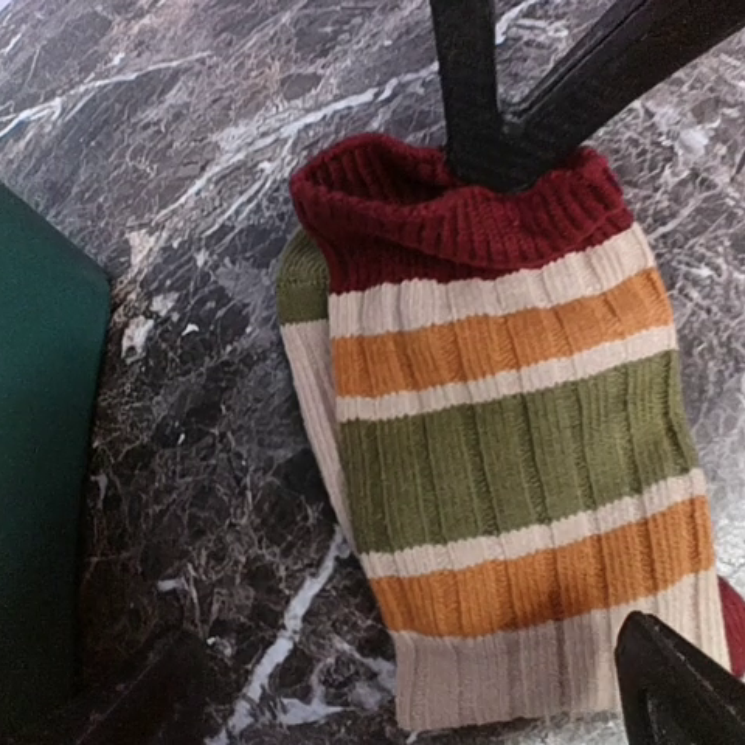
Input: Which half of the picture (right or left) would you mask so that the part of the green bin at [11, 298] stays visible?
Output: Right
Input: Left or right: which direction should I push the sock at [525, 508] to widen its gap from the photo's centre line?
Output: Right
Input: Which half of the photo, left or right, would you crop off to get rid of the sock at [525, 508]?
Output: Right
